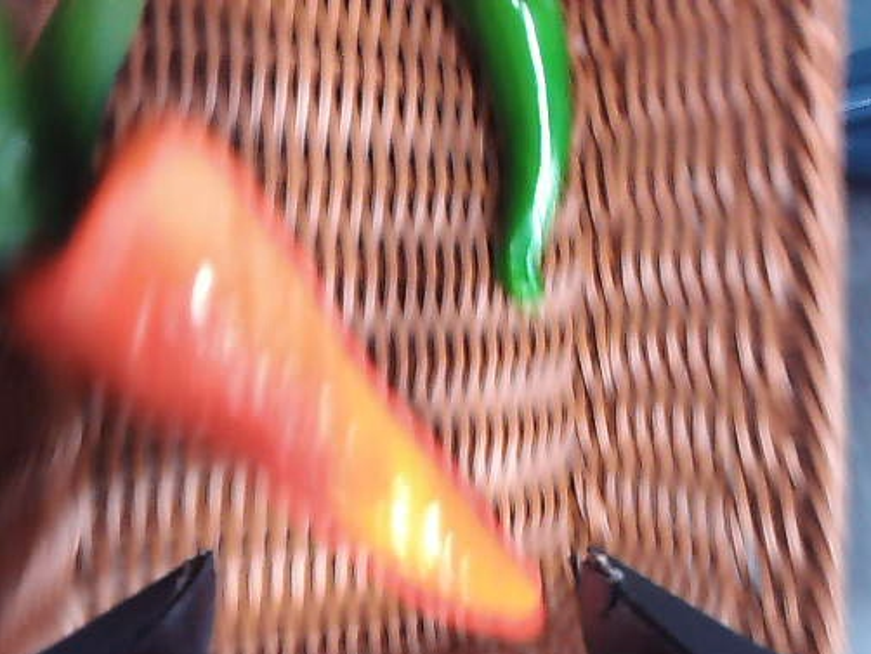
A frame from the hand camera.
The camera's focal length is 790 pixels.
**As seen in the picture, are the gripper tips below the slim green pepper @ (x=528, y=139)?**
Yes

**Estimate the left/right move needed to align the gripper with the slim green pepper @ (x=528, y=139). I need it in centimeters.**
3.1 centimeters to the right

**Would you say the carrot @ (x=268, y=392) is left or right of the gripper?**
Left

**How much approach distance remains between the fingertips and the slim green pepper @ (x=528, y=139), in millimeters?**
90 millimeters

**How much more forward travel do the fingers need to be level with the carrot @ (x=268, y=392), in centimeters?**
1.0 centimeters

